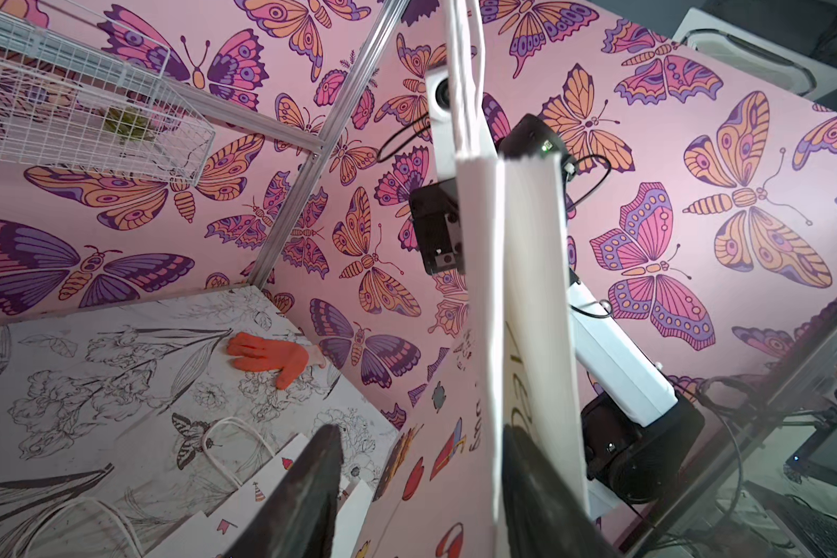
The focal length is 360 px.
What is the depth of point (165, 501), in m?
0.47
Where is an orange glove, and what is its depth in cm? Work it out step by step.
Position in the image: (258, 353)
Endpoints: (231, 338), (301, 372)
Span in the image = sqrt((301 - 231)**2 + (372 - 338)**2) = 78 px
Physical span ~ 15.5 cm
Distance from the camera = focal length * physical span / span in the image = 360 * 15.5 / 78 = 71.5 cm
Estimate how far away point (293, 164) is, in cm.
87.9
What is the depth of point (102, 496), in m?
0.43
